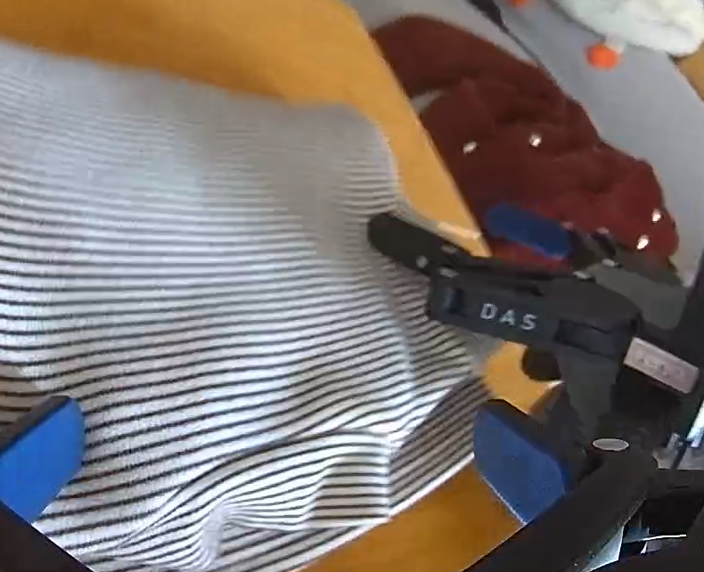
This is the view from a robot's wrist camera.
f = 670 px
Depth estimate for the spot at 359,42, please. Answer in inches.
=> around 21.6 in
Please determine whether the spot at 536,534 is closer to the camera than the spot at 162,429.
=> yes
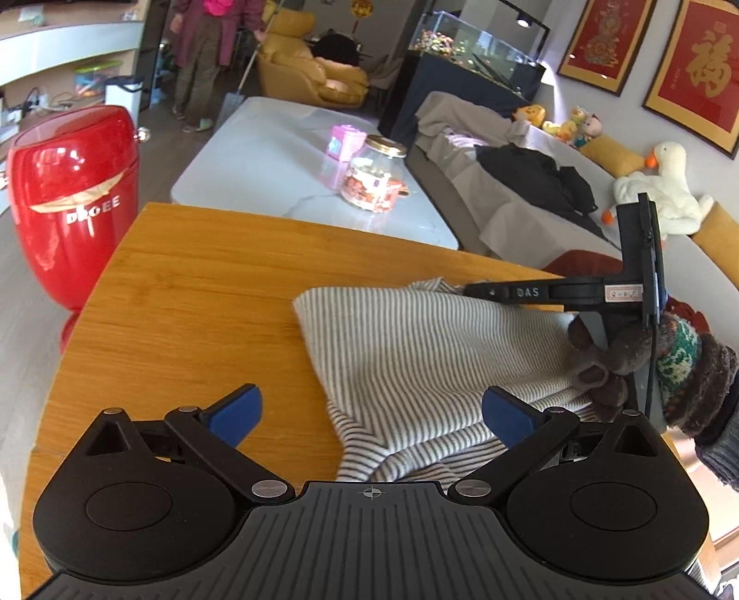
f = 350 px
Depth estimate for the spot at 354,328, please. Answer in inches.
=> around 8.3 in
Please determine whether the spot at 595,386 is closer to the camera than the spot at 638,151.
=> yes
